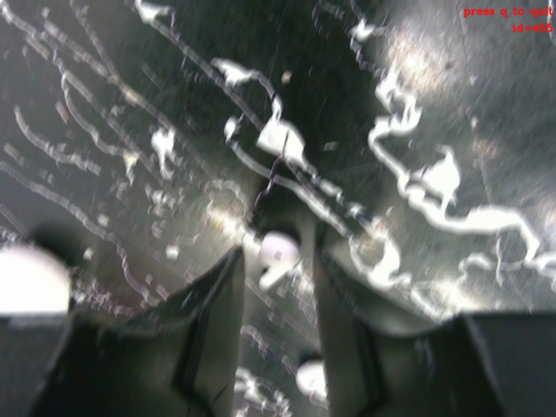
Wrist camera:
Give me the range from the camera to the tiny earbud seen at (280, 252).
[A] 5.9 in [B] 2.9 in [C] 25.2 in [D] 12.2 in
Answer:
A
